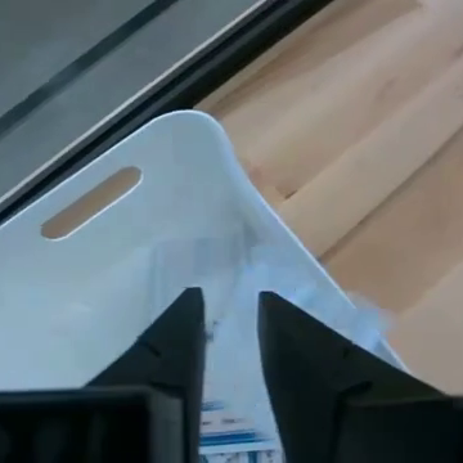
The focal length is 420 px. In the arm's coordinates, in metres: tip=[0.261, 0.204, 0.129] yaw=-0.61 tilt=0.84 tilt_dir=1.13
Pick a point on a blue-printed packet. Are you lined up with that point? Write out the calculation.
Blue-printed packet: at (230, 425)
Going straight down, the gripper lands at: (260, 375)
Offset right in the image ≈ -0.017 m
Offset up in the image ≈ -0.023 m
Image right, in the arm's axes = (cos(yaw), sin(yaw)) = (cos(-0.61), sin(-0.61)) = (0.820, -0.573)
Image up, in the arm's axes = (-sin(yaw), cos(yaw)) = (0.573, 0.820)
Move = offset right · image right + offset up · image up = -0.017 · (0.820, -0.573) + (-0.023) · (0.573, 0.820) = (-0.027, -0.009) m
Goal = tip + move = (0.261, 0.204) + (-0.027, -0.009) = (0.234, 0.195) m
Length of the move = √((-0.027)² + (-0.009)²) = 0.028 m
Lined up (within 0.02 m)? 0.028 ≥ 0.02, so no
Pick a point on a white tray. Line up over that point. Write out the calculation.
White tray: at (103, 257)
Going straight down, the gripper lands at: (260, 375)
Offset right in the image ≈ -0.084 m
Offset up in the image ≈ 0.064 m
Image right, in the arm's axes = (cos(yaw), sin(yaw)) = (cos(-0.61), sin(-0.61)) = (0.820, -0.573)
Image up, in the arm's axes = (-sin(yaw), cos(yaw)) = (0.573, 0.820)
Move = offset right · image right + offset up · image up = -0.084 · (0.820, -0.573) + 0.064 · (0.573, 0.820) = (-0.032, 0.101) m
Goal = tip + move = (0.261, 0.204) + (-0.032, 0.101) = (0.229, 0.305) m
Length of the move = √((-0.032)² + 0.101²) = 0.106 m
Lined up already (within 0.02 m)? 0.106 ≥ 0.02, so no
